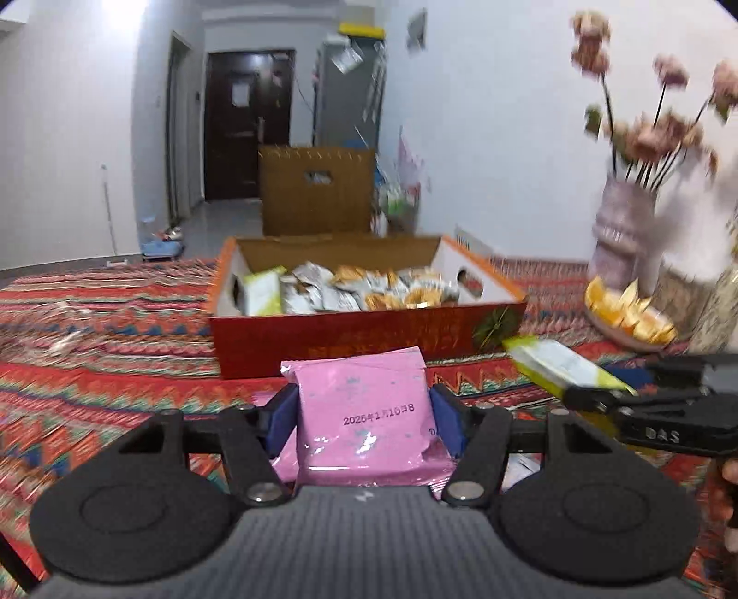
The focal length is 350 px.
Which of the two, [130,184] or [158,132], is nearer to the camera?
[130,184]

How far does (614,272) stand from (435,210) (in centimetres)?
130.8

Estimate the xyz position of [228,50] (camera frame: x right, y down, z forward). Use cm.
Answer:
(-180.8, -334.5, 329.7)

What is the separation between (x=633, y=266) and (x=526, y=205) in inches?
22.00

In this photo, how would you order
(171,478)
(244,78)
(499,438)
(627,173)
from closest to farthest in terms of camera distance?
(171,478) < (499,438) < (627,173) < (244,78)

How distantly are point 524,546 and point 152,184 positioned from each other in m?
3.310

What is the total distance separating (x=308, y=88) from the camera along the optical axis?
3.862 metres

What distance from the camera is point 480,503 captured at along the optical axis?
2.20 inches

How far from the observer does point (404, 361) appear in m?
0.161

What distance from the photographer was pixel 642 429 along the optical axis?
0.439 ft

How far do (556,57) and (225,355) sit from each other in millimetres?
1209

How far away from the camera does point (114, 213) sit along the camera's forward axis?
2114mm

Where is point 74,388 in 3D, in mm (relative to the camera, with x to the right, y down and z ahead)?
(-305, 85, 256)

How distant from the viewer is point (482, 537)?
4.5 centimetres

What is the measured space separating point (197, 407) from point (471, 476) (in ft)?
0.910

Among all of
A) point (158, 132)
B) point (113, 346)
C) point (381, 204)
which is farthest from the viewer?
point (158, 132)

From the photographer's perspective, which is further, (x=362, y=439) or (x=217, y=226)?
(x=217, y=226)

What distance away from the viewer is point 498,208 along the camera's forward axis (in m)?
1.241

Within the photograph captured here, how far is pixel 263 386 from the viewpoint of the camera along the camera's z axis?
0.308 meters

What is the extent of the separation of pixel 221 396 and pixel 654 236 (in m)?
0.881

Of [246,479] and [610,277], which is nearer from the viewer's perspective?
[246,479]

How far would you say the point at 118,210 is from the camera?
2.117 metres

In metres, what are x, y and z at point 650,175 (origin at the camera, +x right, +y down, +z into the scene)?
(0.570, -0.264, 0.480)
